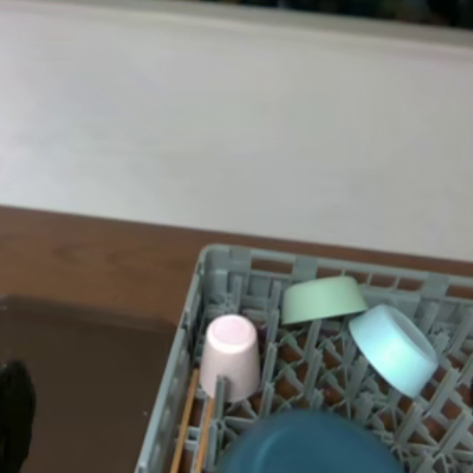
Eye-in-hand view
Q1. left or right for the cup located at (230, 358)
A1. left

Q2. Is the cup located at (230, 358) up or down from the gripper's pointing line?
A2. down

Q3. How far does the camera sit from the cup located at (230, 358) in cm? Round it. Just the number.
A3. 50

